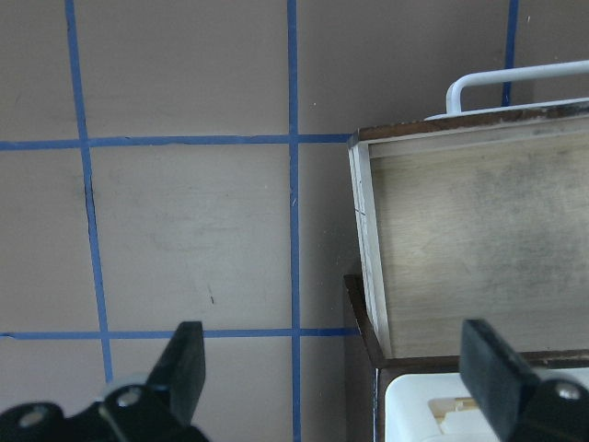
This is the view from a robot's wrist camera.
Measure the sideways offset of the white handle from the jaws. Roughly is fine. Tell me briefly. Roughly 201 mm right for the white handle.
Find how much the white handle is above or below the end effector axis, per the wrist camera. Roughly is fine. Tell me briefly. Roughly 119 mm up.
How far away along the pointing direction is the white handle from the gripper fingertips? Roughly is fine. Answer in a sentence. That'd be 217 mm.
